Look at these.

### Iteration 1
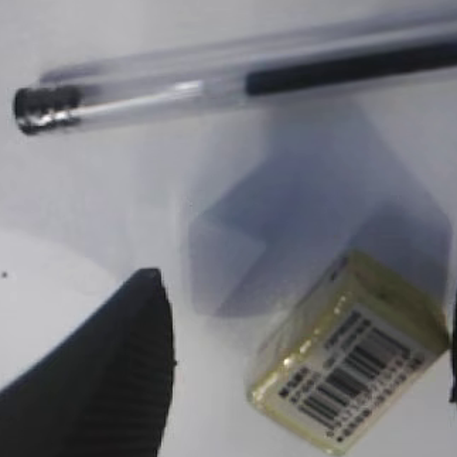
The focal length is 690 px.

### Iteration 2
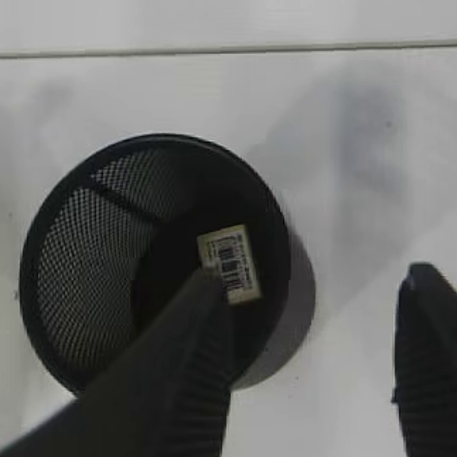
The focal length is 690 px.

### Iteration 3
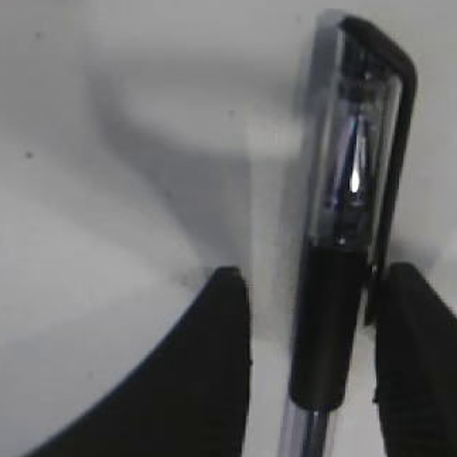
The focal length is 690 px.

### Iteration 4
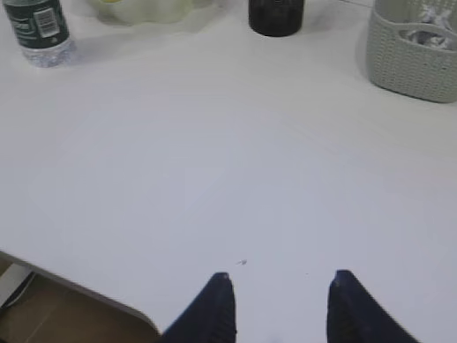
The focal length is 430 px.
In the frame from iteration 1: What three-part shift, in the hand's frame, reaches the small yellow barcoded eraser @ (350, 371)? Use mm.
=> right 7 mm / down 13 mm / back 7 mm
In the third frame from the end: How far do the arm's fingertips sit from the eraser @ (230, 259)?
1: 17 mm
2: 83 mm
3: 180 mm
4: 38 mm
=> 3
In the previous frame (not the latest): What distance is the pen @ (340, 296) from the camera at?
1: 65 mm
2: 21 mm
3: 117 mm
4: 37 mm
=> 3
